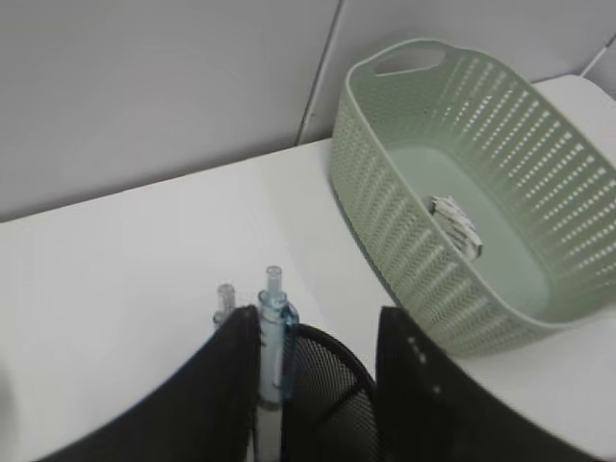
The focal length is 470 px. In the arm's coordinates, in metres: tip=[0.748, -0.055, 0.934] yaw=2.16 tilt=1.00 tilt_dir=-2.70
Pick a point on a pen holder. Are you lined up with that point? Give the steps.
Pen holder: at (327, 405)
Going straight down, the gripper lands at: (242, 446)
Error right in the picture: about 0.025 m
Error up in the picture: about 0.003 m
Picture right, in the arm's axes = (cos(yaw), sin(yaw)) = (cos(2.16), sin(2.16)) = (-0.556, 0.831)
Picture up, in the arm's axes = (-sin(yaw), cos(yaw)) = (-0.831, -0.556)
Move = error right * picture right + error up * picture up = 0.025 * (-0.556, 0.831) + 0.003 * (-0.831, -0.556) = (-0.016, 0.019) m
Goal = tip + move = (0.748, -0.055) + (-0.016, 0.019) = (0.732, -0.036) m
Distance to move = sqrt((-0.016)^2 + 0.019^2) = 0.025 m
Lined up (within 0.02 m)? 0.025 >= 0.02, so no
